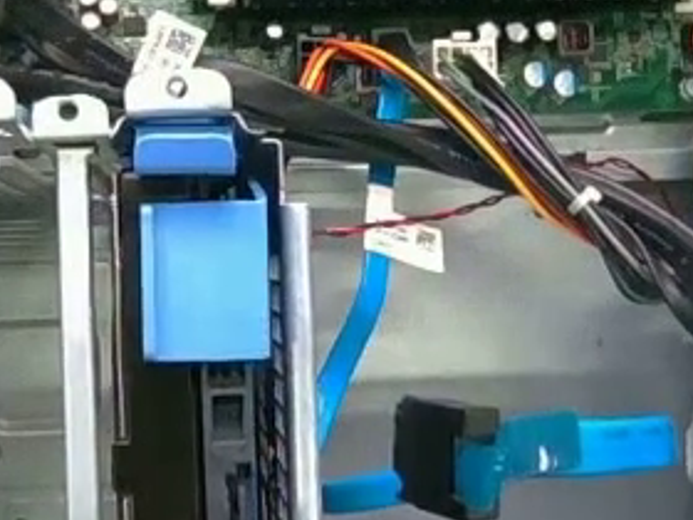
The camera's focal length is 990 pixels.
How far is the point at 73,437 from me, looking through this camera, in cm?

around 16.2 centimeters

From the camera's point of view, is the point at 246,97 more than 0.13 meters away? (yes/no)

yes

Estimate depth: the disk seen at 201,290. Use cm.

around 16.1 centimeters

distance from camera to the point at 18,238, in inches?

around 12.0 inches

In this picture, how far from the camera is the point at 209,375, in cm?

around 16.7 centimeters

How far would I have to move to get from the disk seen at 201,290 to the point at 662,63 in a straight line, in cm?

around 21.8 centimeters

